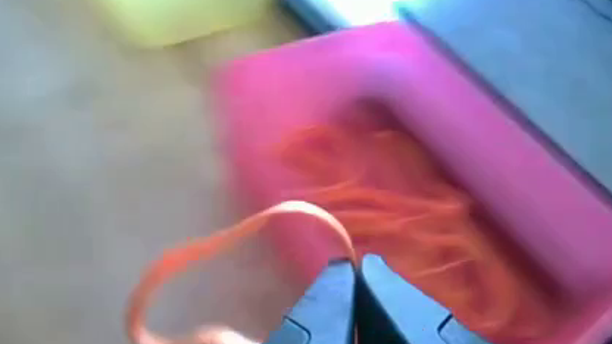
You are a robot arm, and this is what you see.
<question>How far back from the lens is the spot at pixel (222,158), in cm?</question>
<answer>27.3 centimetres</answer>
<question>For this image, determine the depth of the spot at pixel (558,40). Use cm.</question>
<answer>213.6 centimetres</answer>
<question>If you measured straight from the spot at pixel (437,163) to the spot at pixel (222,158) with a ruler, what would you get, in cm?</question>
<answer>12.7 centimetres</answer>
<question>closer one? the spot at pixel (399,319) / the spot at pixel (437,163)</question>
<answer>The spot at pixel (399,319)</answer>
